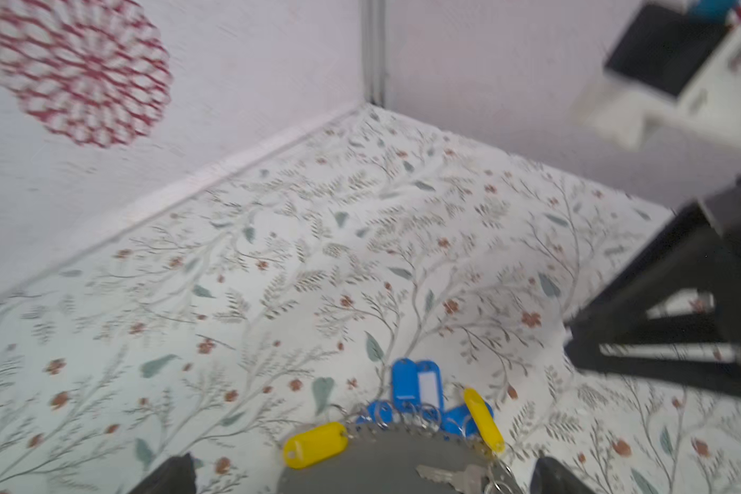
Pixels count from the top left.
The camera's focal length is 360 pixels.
If the silver key at (470, 480) started tipping sideways toward the yellow key tag at (321, 442), which side of the silver key at (470, 480), right or left as the camera sees it, would need a brace?
Answer:
left
To slide the yellow key tag at (321, 442) horizontally in the image until it touches the silver key at (470, 480), which way does the yellow key tag at (321, 442) move, left or right?
Answer:
right
